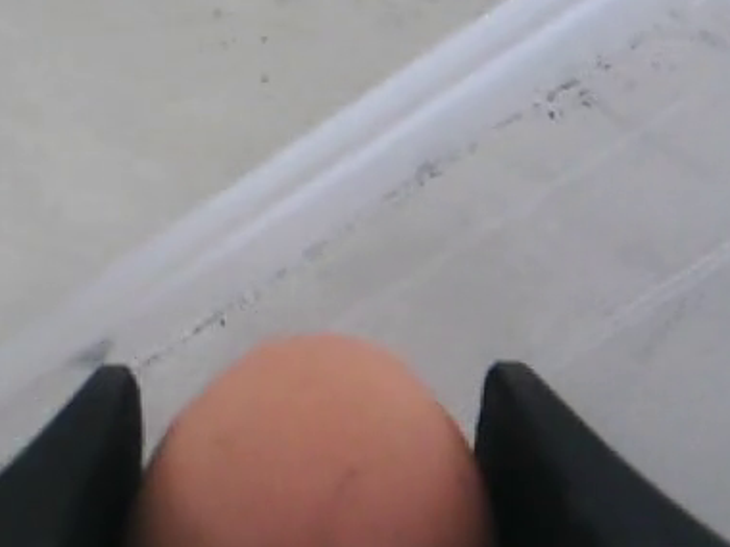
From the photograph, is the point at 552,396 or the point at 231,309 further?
the point at 231,309

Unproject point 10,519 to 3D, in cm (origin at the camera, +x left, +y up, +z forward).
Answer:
(3.1, -2.1, 8.4)

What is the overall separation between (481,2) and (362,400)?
90 millimetres

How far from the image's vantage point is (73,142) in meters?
0.17

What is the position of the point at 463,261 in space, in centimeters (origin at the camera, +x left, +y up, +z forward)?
(-1.7, 0.2, 16.7)

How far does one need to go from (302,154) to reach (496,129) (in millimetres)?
34

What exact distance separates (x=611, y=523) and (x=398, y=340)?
0.08m

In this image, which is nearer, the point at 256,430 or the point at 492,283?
the point at 256,430

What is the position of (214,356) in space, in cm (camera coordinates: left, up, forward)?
(2.7, -1.5, 17.0)

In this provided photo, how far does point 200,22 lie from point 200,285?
4.8cm

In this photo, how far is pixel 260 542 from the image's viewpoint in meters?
0.09

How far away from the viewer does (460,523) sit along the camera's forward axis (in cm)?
9.9

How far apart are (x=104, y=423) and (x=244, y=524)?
2.0 cm

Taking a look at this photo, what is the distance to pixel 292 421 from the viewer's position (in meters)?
0.10

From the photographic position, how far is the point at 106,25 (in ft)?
0.56

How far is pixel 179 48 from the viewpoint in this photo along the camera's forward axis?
0.17m

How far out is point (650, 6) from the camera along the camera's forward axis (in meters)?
0.16

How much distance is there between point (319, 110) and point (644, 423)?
0.08 m

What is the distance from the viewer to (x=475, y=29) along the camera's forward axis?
16.4 centimetres

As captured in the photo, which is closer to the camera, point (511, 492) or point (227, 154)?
point (511, 492)

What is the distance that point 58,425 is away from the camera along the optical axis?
3.94 inches
